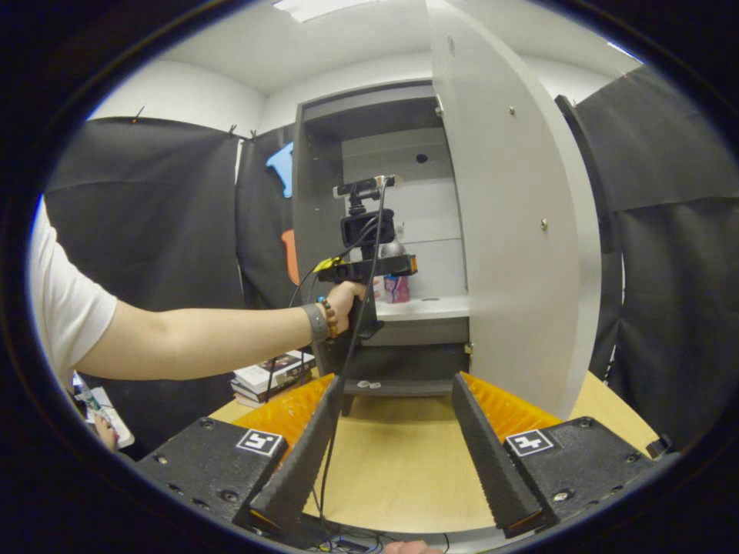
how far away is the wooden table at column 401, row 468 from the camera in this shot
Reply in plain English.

It's 338 mm away.

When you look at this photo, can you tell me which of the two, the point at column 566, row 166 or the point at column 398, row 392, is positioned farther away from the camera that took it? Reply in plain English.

The point at column 398, row 392 is the farther one.

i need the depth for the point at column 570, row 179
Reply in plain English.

About 75 mm.

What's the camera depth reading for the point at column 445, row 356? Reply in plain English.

640 mm, roughly.

